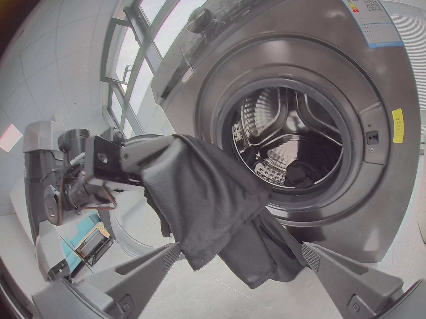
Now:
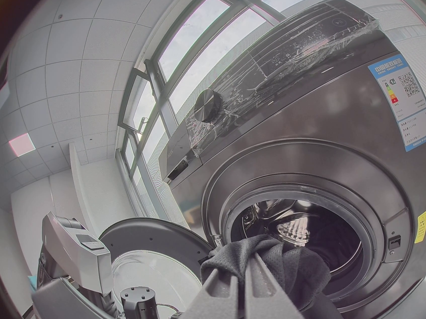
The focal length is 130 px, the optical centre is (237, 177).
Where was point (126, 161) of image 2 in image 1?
[114, 116]
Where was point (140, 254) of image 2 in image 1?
hidden
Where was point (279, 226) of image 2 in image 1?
[269, 152]
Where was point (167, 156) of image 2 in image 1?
[160, 76]
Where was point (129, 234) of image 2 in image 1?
hidden
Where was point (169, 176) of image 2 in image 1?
[162, 95]
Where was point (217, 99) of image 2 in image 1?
[207, 13]
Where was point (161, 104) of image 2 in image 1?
[145, 47]
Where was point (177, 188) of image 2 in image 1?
[170, 106]
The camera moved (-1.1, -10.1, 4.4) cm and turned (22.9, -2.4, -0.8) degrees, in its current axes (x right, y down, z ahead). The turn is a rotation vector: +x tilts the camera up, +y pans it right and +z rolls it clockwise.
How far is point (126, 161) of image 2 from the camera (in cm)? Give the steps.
In image 1: (114, 116)
Lens distortion: too large to triangulate
Depth by eye ≈ 304.8 cm
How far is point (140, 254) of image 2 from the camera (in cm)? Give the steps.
In image 1: hidden, so can't triangulate
Depth by eye ≈ 26.3 cm
